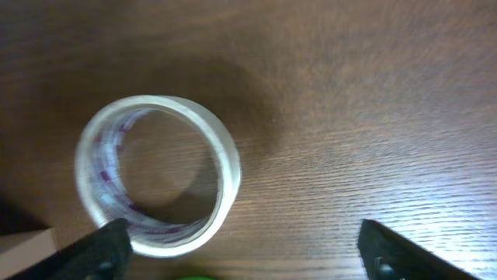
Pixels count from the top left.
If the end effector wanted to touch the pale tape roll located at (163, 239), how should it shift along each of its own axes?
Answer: Move the gripper 5.0 cm left, 4.8 cm down and 4.1 cm forward.
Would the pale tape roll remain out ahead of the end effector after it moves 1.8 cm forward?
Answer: yep
